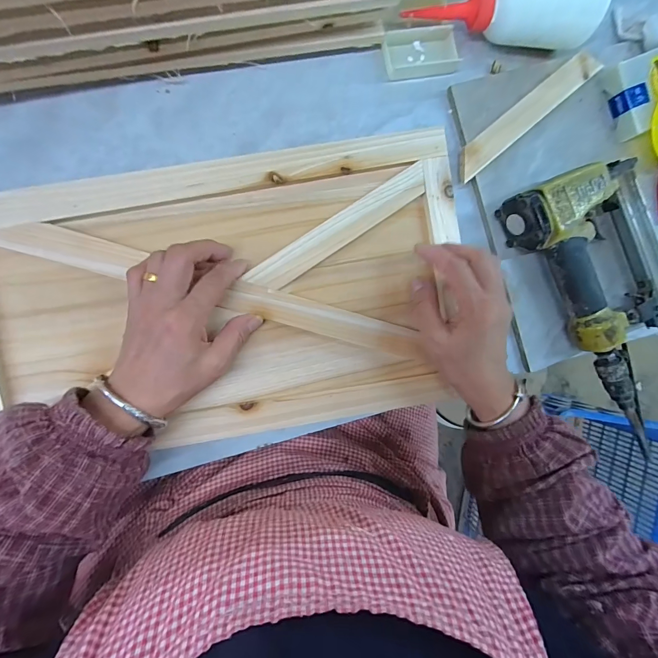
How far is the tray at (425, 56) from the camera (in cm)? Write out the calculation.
Edges: (382, 56), (456, 47)
Physical span ≈ 7.1 cm
Span in the image = √((456 − 382)² + (56 − 47)²) = 75 px
Focal length ≈ 340 px
Depth = focal length × physical span / span in the image = 340 × 7.1 / 75 = 32.2 cm
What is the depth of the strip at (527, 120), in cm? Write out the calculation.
Edges: (460, 168), (592, 56)
Physical span ≈ 17.4 cm
Span in the image = √((592 − 460)² + (168 − 56)²) = 173 px
Depth = focal length × physical span / span in the image = 340 × 17.4 / 173 = 34.2 cm
